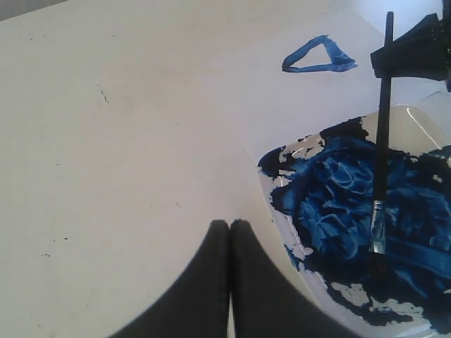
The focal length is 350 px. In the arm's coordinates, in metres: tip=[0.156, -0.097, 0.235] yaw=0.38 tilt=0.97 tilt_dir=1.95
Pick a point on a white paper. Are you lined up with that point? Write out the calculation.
White paper: at (282, 105)
Spot straight below the gripper: below the image
Gap right in the image ≈ 0.076 m
Gap up in the image ≈ 0.282 m
Image right, in the arm's axes = (cos(yaw), sin(yaw)) = (cos(0.38), sin(0.38)) = (0.929, 0.371)
Image up, in the arm's axes = (-sin(yaw), cos(yaw)) = (-0.371, 0.929)
Move = gap right × image right + gap up × image up = 0.076 × (0.929, 0.371) + 0.282 × (-0.371, 0.929) = (-0.034, 0.290) m
New position = tip + move = (0.156, -0.097) + (-0.034, 0.290) = (0.122, 0.193) m
Length of the move = √((-0.034)² + 0.290²) = 0.292 m
Lined up (within 0.02 m)? 0.292 ≥ 0.02, so no
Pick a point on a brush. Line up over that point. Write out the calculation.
Brush: at (380, 141)
Spot straight below the gripper: below the image
Gap right in the image ≈ 0.185 m
Gap up in the image ≈ 0.210 m
Image right, in the arm's axes = (cos(yaw), sin(yaw)) = (cos(0.38), sin(0.38)) = (0.929, 0.371)
Image up, in the arm's axes = (-sin(yaw), cos(yaw)) = (-0.371, 0.929)
Move = gap right × image right + gap up × image up = 0.185 × (0.929, 0.371) + 0.210 × (-0.371, 0.929) = (0.094, 0.264) m
New position = tip + move = (0.156, -0.097) + (0.094, 0.264) = (0.250, 0.167) m
Length of the move = √(0.094² + 0.264²) = 0.280 m
Lined up before the move (within 0.02 m)? 0.280 ≥ 0.02, so no
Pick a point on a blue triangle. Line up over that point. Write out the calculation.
Blue triangle: at (317, 68)
Spot straight below the gripper: below the image
Gap right in the image ≈ 0.134 m
Gap up in the image ≈ 0.355 m
Image right, in the arm's axes = (cos(yaw), sin(yaw)) = (cos(0.38), sin(0.38)) = (0.929, 0.371)
Image up, in the arm's axes = (-sin(yaw), cos(yaw)) = (-0.371, 0.929)
Move = gap right × image right + gap up × image up = 0.134 × (0.929, 0.371) + 0.355 × (-0.371, 0.929) = (-0.007, 0.380) m
New position = tip + move = (0.156, -0.097) + (-0.007, 0.380) = (0.149, 0.283) m
Length of the move = √((-0.007)² + 0.380²) = 0.380 m
Lined up before the move (within 0.02 m)? 0.380 ≥ 0.02, so no
